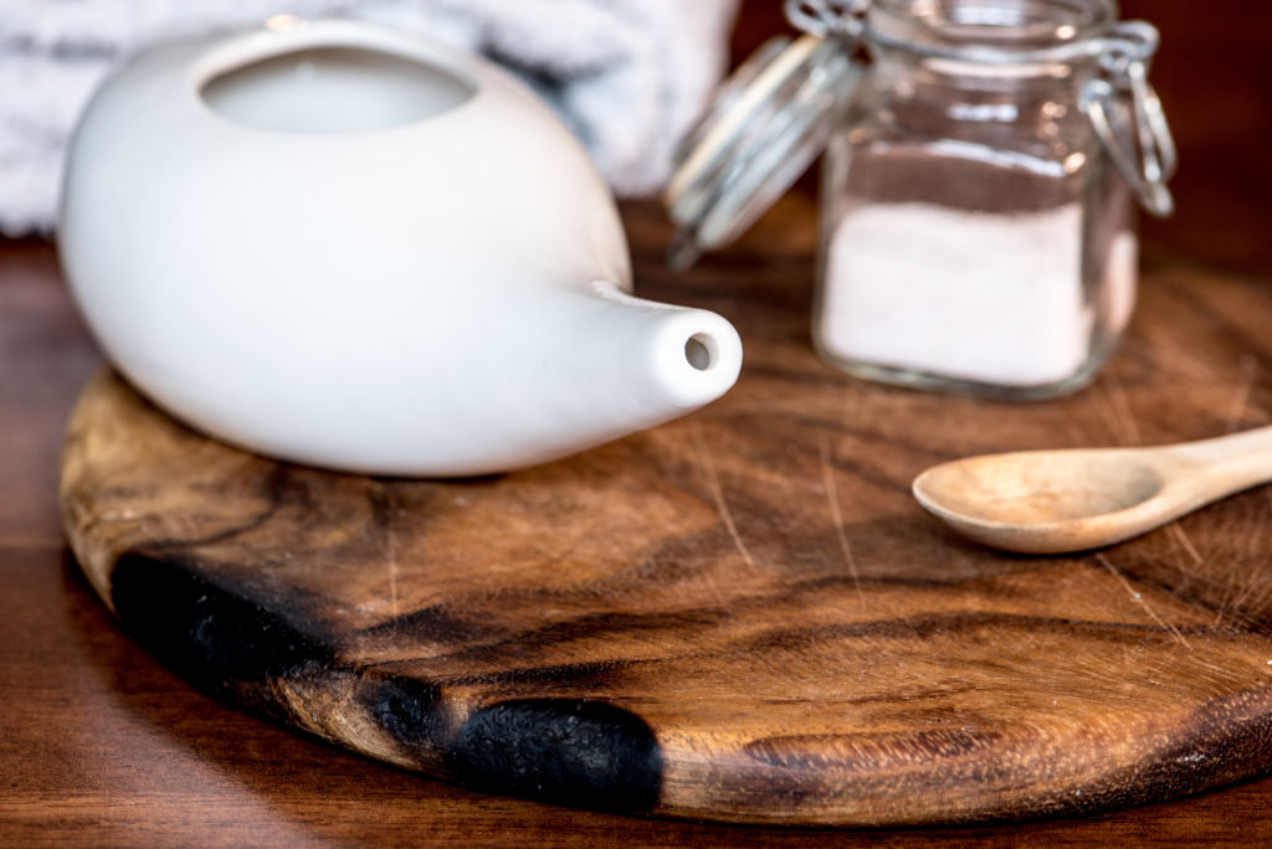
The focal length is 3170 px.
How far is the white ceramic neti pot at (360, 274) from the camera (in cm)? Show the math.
Edge pixels: (59, 253), (741, 338)
Actual span ≈ 12.1 cm
Span in the image = √((741 − 59)² + (338 − 253)²) = 687 px
Distance = focal length × actual span / span in the image = 3170 × 12.1 / 687 = 55.8 cm
